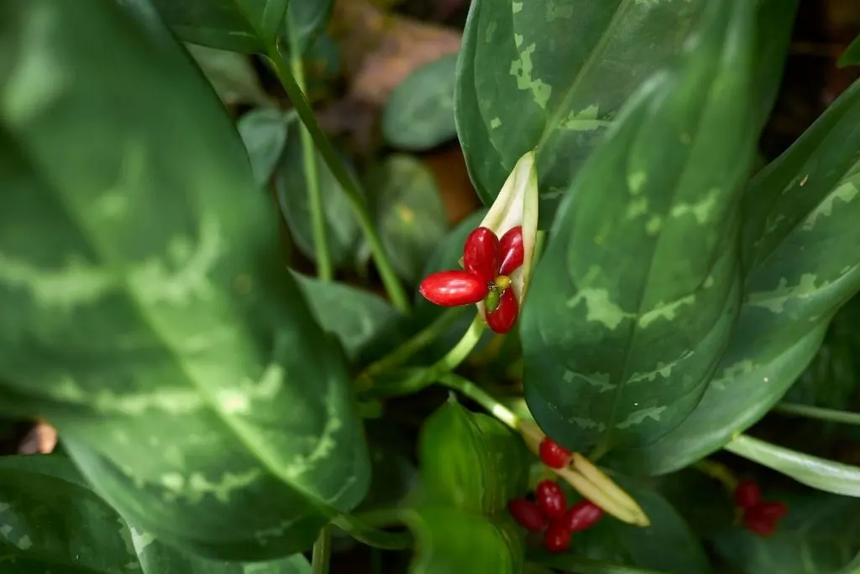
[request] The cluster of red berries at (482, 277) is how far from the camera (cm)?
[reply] The cluster of red berries at (482, 277) sits about 27.1 centimetres away.
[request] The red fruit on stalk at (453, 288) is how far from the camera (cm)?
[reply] The red fruit on stalk at (453, 288) sits about 27.2 centimetres away.
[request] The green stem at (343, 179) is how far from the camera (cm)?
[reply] The green stem at (343, 179) sits about 34.3 centimetres away.
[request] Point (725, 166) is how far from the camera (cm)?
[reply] Point (725, 166) sits about 22.2 centimetres away.
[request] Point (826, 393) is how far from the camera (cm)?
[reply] Point (826, 393) sits about 39.1 centimetres away.
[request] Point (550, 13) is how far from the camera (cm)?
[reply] Point (550, 13) sits about 28.0 centimetres away.
